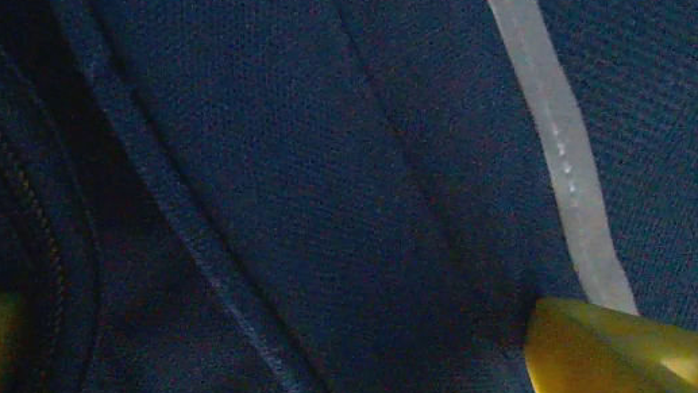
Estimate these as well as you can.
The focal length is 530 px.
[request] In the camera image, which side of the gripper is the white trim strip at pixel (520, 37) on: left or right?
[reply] Right.
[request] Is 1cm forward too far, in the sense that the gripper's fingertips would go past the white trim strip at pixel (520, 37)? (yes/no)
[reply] No.
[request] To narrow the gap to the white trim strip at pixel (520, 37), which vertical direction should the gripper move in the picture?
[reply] Up.
